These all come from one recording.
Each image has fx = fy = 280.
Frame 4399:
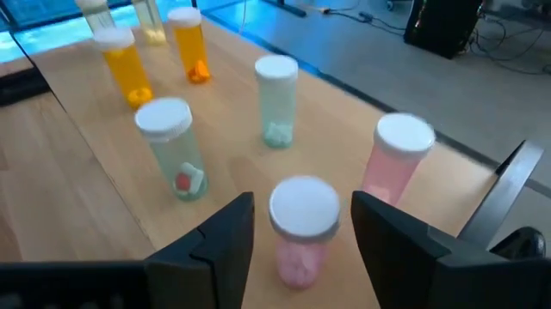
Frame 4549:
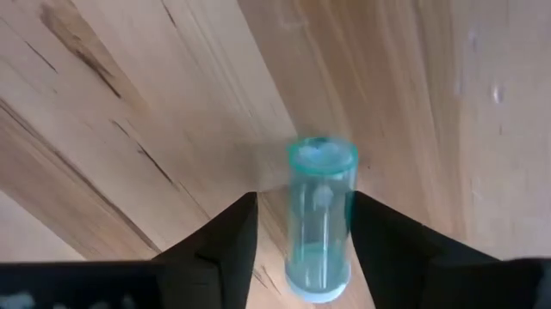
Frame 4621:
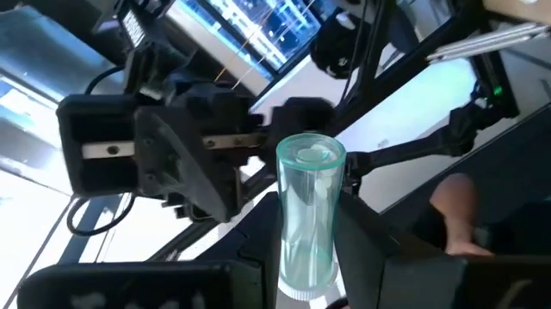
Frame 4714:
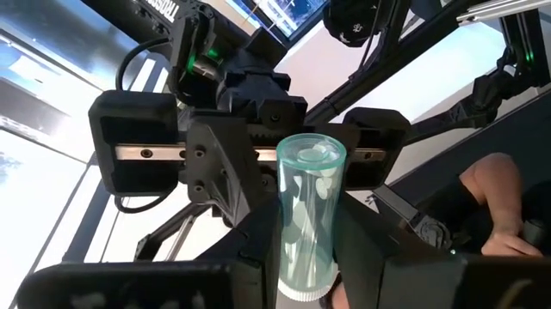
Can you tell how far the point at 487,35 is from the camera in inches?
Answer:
That's 102.6 inches.
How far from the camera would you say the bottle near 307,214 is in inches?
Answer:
3.6 inches from the camera.
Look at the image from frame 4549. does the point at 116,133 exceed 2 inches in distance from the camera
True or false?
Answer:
True
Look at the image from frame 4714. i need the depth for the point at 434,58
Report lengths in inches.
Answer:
113.6 inches or so.
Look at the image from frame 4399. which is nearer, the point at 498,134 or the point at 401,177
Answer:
It's the point at 401,177.
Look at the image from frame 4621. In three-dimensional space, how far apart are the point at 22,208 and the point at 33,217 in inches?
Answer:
Somewhere around 3.5 inches.
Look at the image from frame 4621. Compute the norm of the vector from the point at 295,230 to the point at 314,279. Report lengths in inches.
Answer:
It's about 0.9 inches.
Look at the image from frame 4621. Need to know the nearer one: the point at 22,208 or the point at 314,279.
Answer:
the point at 314,279
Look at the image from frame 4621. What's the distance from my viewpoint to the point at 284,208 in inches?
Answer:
Roughly 3.8 inches from the viewpoint.
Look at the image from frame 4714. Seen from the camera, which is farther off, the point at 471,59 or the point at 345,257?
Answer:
The point at 471,59, it's more distant.
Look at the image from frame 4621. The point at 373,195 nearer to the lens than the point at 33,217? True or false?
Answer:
False
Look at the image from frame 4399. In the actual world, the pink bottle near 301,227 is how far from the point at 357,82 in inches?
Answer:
It's about 82.3 inches.
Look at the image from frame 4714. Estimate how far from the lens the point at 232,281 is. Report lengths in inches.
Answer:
Roughly 1.4 inches.
